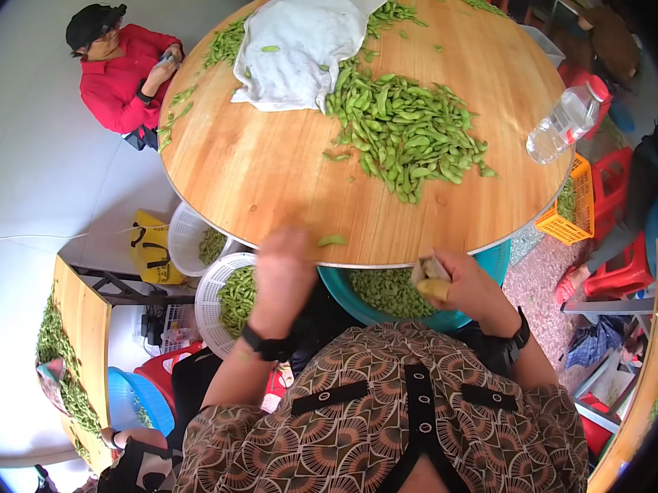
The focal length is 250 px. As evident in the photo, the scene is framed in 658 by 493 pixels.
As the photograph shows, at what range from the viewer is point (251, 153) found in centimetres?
43.0

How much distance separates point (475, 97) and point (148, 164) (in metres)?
1.384

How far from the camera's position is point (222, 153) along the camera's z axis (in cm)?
44.9

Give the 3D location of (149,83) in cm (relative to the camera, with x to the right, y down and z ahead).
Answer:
(-59.5, -55.5, 55.9)

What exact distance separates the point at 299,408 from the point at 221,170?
422 millimetres

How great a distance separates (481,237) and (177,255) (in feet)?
3.969

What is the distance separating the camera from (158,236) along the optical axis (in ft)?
3.416

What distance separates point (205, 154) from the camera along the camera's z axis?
45.8 centimetres

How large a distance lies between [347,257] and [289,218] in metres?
0.110

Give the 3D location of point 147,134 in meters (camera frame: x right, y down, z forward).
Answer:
(-0.736, -0.463, 0.766)

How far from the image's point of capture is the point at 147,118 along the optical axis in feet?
2.236

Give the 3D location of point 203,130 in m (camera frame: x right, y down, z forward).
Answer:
(-0.278, -0.262, 0.476)

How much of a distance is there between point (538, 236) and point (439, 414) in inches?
50.41

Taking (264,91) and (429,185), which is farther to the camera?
(264,91)

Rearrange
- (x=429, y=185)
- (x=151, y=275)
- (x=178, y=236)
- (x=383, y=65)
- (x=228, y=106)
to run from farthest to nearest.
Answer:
1. (x=178, y=236)
2. (x=151, y=275)
3. (x=228, y=106)
4. (x=383, y=65)
5. (x=429, y=185)

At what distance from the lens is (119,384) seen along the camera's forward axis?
602mm

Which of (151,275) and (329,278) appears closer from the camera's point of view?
(329,278)

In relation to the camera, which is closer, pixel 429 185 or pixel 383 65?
pixel 429 185

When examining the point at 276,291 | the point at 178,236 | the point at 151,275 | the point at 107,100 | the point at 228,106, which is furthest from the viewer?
the point at 178,236

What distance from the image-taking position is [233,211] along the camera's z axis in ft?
1.363

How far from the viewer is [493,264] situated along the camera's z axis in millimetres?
437

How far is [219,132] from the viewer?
462 millimetres

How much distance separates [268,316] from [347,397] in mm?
155
